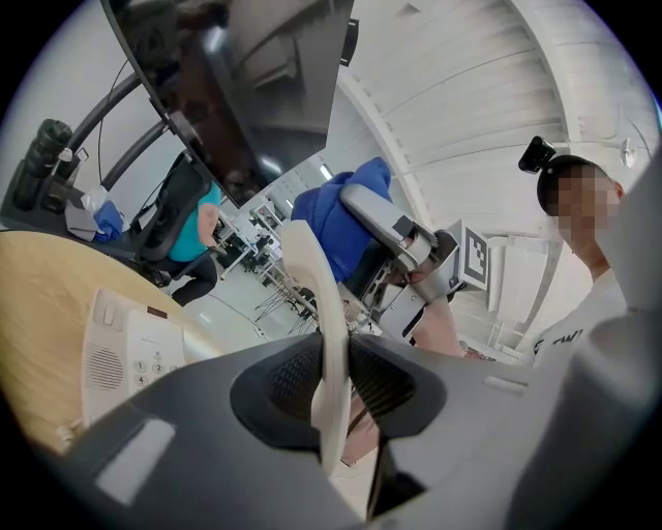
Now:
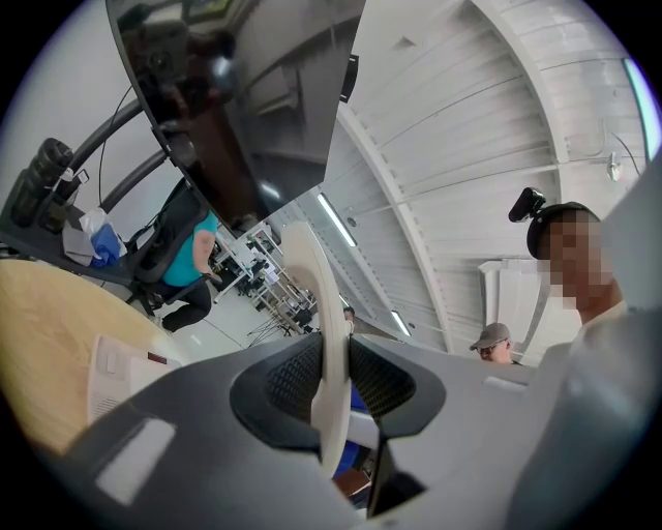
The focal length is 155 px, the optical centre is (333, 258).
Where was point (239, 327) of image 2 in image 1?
[246, 302]
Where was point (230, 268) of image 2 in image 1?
[234, 245]
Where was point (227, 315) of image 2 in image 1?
[234, 290]
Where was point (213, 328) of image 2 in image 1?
[221, 303]
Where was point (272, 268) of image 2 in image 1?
[277, 244]
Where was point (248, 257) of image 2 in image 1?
[252, 233]
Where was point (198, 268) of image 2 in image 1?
[203, 242]
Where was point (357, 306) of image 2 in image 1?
hidden
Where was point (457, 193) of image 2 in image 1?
[465, 164]
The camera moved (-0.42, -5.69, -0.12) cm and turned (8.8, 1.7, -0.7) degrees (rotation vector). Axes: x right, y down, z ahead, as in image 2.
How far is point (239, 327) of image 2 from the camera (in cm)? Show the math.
In image 1: (246, 302)
Lens distortion: too large to triangulate
Depth by eye: about 222.5 cm
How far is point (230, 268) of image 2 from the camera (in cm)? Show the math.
In image 1: (234, 245)
Lens distortion: too large to triangulate
Depth by eye: about 265.8 cm
